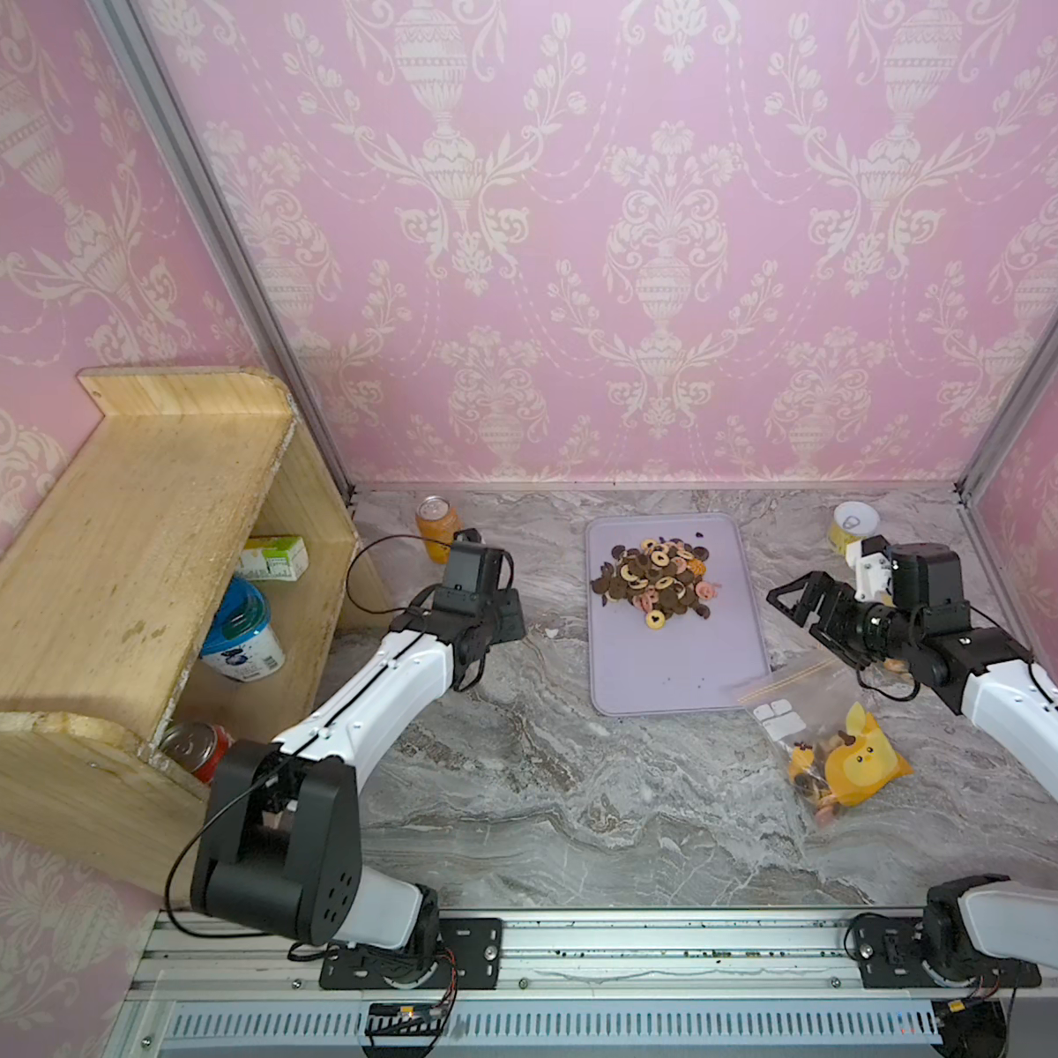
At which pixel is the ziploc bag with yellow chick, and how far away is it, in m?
(835, 771), 0.839 m
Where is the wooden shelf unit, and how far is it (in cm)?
(193, 561), 58.3 cm
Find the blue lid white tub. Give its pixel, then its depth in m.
(240, 646), 0.686 m
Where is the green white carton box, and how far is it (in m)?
(279, 559), 0.795 m
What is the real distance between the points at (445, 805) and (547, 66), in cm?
91.2
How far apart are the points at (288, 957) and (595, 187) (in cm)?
99.7
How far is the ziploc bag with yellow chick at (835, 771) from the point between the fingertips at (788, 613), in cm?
21.2
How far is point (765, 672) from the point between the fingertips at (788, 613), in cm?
16.5
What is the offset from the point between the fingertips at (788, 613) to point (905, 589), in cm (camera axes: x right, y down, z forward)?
7.5, -4.1, -17.4
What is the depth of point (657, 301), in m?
0.976
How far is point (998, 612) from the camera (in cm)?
106.5
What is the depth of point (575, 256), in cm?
92.4
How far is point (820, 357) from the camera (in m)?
1.050
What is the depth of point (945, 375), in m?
1.077
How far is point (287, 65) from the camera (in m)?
0.755
